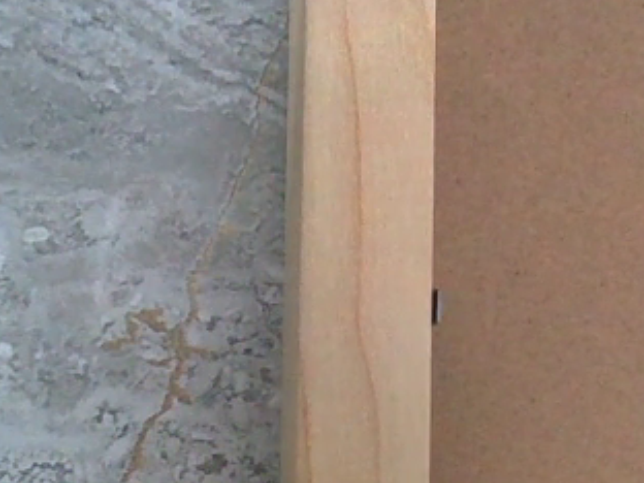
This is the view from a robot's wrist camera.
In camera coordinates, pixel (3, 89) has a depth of 101 millimetres.
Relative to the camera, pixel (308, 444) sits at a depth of 85 millimetres.
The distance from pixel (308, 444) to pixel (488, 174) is 45 millimetres.
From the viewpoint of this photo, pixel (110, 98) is 103 millimetres away.
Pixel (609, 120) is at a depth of 112 millimetres.
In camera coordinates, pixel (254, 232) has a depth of 104 millimetres.
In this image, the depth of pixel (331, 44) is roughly 92 millimetres.
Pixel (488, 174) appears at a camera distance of 108 millimetres.
